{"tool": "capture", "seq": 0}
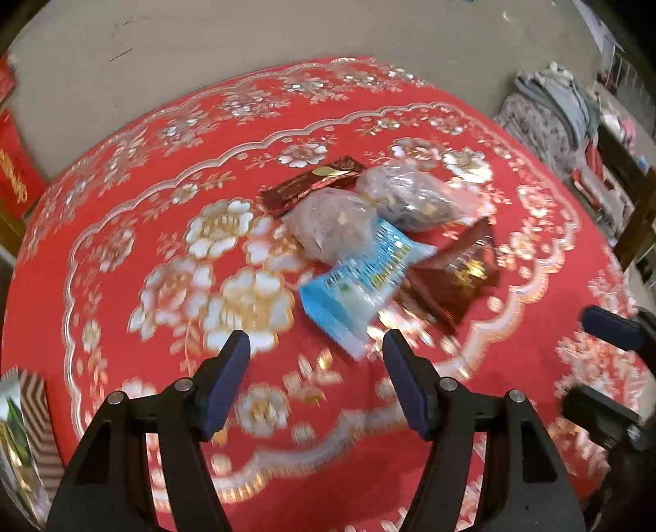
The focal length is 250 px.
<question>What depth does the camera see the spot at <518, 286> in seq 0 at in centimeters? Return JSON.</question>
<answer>{"answer_cm": 14.9}</answer>
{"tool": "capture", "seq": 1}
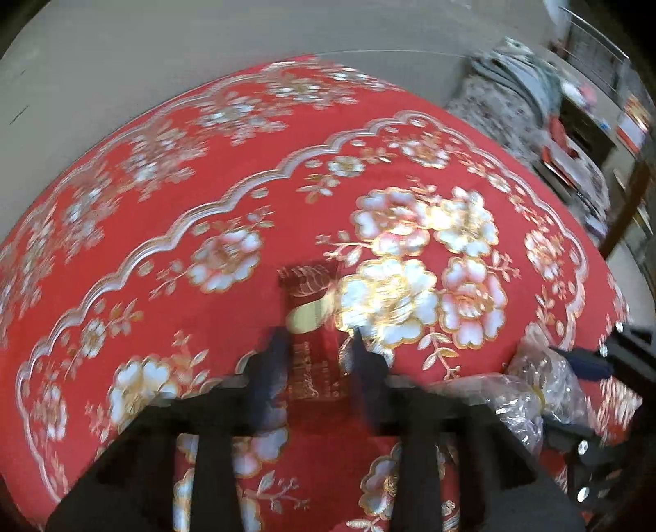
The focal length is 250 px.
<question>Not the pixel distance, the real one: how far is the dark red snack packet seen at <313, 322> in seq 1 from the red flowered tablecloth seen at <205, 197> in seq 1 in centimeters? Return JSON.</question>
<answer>{"answer_cm": 13.3}</answer>
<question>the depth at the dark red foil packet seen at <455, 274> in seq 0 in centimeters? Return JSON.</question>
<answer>{"answer_cm": 12.9}</answer>
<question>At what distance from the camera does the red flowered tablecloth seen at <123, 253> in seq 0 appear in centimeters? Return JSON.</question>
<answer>{"answer_cm": 17.8}</answer>
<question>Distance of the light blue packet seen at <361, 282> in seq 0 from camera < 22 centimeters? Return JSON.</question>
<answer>{"answer": true}</answer>
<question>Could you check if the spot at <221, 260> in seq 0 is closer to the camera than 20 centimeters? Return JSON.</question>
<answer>{"answer": true}</answer>
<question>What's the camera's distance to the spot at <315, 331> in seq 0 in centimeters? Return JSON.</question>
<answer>{"answer_cm": 14.4}</answer>
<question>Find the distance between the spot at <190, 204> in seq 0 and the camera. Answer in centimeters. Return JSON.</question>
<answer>{"answer_cm": 20.2}</answer>
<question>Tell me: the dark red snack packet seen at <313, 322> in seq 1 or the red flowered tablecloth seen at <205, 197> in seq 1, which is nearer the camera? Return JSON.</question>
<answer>{"answer": "dark red snack packet"}</answer>
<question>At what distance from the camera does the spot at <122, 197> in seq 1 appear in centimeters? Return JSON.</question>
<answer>{"answer_cm": 18.8}</answer>
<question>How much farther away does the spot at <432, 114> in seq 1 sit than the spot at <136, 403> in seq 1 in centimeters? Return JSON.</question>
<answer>{"answer_cm": 14.8}</answer>
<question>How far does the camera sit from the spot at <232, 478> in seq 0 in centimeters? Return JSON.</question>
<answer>{"answer_cm": 9.9}</answer>
